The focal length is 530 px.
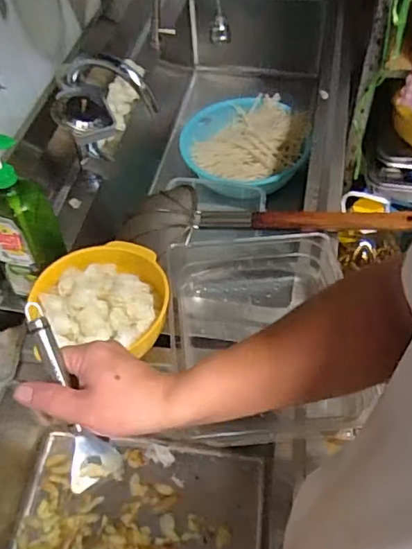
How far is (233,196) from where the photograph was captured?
1.34 m

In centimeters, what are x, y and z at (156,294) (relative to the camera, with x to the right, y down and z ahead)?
(-7.9, 3.2, 83.3)

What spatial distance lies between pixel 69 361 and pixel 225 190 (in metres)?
0.91

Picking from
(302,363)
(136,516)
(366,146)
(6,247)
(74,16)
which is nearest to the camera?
(302,363)

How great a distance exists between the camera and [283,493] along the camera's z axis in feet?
2.44

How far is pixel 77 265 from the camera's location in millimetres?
826

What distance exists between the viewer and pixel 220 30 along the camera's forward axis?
127.0cm

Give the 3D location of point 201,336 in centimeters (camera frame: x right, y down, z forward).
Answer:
(-0.7, 9.7, 82.3)

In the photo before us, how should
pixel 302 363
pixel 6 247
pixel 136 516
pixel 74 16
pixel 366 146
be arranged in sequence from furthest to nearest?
1. pixel 366 146
2. pixel 74 16
3. pixel 136 516
4. pixel 6 247
5. pixel 302 363

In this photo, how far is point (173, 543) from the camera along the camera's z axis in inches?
34.92

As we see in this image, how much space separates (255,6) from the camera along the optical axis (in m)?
1.57

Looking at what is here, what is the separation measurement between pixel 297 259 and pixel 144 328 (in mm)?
282

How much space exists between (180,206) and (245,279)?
270mm

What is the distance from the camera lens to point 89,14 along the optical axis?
130.6 centimetres

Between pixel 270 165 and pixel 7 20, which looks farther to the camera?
pixel 270 165

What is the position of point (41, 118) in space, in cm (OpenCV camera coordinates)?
(-31.3, -29.8, 99.2)

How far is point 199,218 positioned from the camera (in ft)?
3.34

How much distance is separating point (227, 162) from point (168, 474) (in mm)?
817

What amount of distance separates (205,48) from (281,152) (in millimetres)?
577

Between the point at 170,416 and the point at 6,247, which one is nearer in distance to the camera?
the point at 170,416

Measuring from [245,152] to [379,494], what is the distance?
3.872 ft

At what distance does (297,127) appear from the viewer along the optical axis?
133.1cm

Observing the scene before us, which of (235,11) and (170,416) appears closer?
(170,416)
